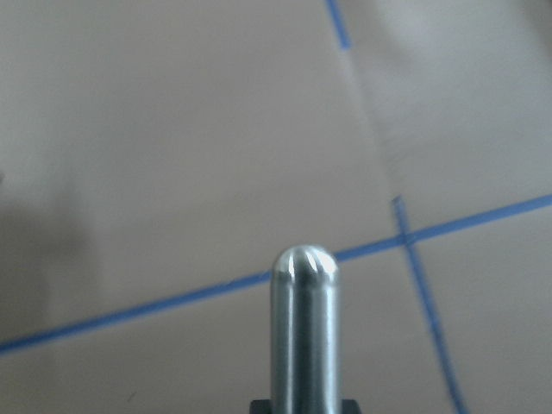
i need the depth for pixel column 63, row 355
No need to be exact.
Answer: Its depth is about 35 cm.
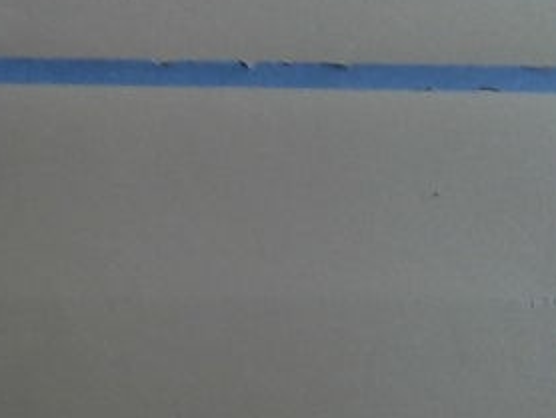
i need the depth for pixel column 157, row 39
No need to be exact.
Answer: Its depth is about 33 cm.
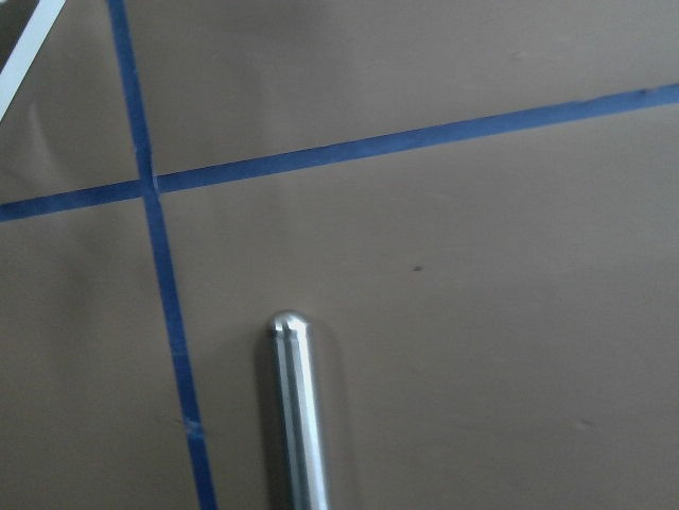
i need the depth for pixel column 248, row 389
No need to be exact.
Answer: Its depth is about 24 cm.
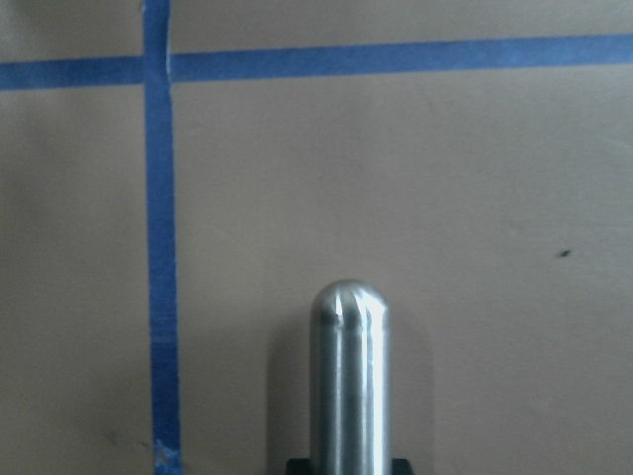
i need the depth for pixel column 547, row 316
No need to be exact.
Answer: Its depth is about 15 cm.
